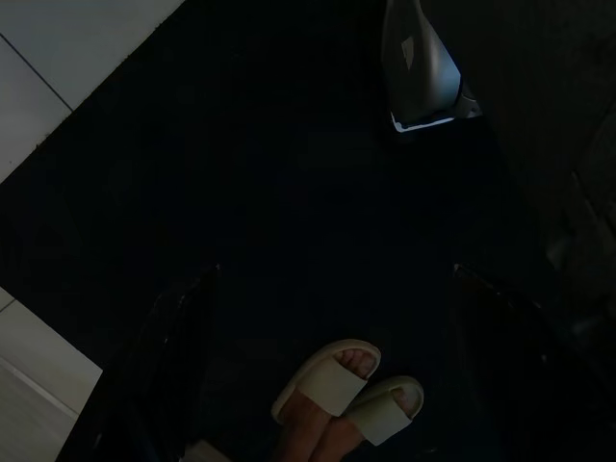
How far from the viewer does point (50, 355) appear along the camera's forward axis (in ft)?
1.893

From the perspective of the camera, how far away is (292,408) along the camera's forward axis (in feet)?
1.970

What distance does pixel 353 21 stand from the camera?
0.438 m

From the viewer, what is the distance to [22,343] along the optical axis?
57.0 cm

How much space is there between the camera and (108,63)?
1.507 ft

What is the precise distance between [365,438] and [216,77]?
22.41 inches

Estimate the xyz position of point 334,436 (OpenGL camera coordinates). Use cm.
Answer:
(4.0, -31.6, -59.8)

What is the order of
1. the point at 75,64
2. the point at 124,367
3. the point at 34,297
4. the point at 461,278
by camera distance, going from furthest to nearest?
the point at 34,297
the point at 75,64
the point at 461,278
the point at 124,367

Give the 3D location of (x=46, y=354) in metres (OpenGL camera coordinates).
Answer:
(-0.394, -0.183, -0.576)

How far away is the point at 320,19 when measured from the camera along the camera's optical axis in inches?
17.42

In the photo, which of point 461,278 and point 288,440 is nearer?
point 461,278

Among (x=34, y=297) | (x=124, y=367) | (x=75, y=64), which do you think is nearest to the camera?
(x=124, y=367)

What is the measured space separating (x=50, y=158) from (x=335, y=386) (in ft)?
1.655

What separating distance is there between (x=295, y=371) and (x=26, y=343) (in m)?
0.406

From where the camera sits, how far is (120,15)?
1.446ft

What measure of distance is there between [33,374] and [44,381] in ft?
0.064

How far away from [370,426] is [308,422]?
10.0 cm

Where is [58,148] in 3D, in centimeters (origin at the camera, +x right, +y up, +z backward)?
(-32.2, 10.9, -49.3)

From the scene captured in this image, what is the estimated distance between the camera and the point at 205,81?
1.543 ft

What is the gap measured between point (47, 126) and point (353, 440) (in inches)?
24.48

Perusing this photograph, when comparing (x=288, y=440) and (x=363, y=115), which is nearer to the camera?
(x=363, y=115)

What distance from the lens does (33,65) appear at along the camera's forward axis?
45.3cm
